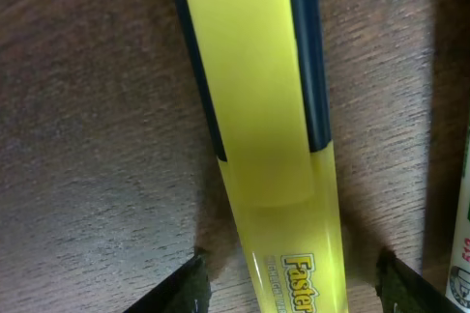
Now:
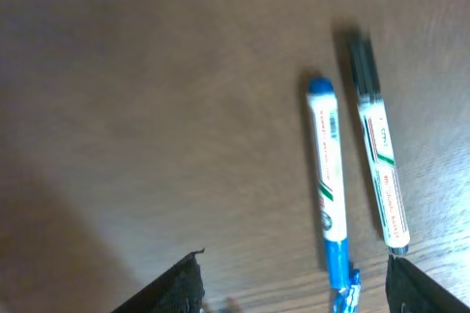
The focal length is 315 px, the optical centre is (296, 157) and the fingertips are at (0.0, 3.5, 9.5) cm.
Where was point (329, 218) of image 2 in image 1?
out of view
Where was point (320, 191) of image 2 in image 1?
[468, 227]
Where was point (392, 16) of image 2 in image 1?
out of view
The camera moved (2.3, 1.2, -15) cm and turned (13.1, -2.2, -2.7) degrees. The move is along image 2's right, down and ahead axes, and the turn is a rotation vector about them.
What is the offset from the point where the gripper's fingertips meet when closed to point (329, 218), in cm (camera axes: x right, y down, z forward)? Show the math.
Match in image 1: out of view, so can't triangulate
Depth by eye ~ 20.9 cm
Right of the camera = (x - centre x) * depth / focal length = (329 - 296) * 20.9 / 315 = 2.2 cm
Down from the camera = (y - centre y) * depth / focal length = (218 - 157) * 20.9 / 315 = 4.0 cm
From the fingertips = (right, down, depth) - fingertips = (2.2, 4.0, 20.9) - (0.0, 3.5, 9.5) = (2.2, 0.5, 11.4) cm
Would closing now pinch that exact spot? no
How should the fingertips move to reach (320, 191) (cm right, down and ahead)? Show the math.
Match in image 1: (468, 227)
Lens distortion: small
Without the rotation = (468, 227) rotated by (-13.1, 2.2, 2.7) degrees = (494, 320)
Shift in x = 494 - 320 = 174 px
Pixels from centre = 494 - 296 = 198 px
Depth = (focal length * move right - pixels from centre * move ahead) / shift = (315 * 2.3 - 198 * (-15)) / 174 = (724.5 - (-2970)) / 174 = 3694.5 / 174 = 21.2 cm
Right of the camera = (x - centre x) * depth / focal length = (320 - 296) * 21.2 / 315 = 1.6 cm
Down from the camera = (y - centre y) * depth / focal length = (191 - 157) * 21.2 / 315 = 2.3 cm
From the fingertips = (right, down, depth) - fingertips = (1.6, 2.3, 21.2) - (0.0, 3.5, 9.5) = (1.6, -1.2, 11.7) cm
Would closing now pinch that exact spot? no
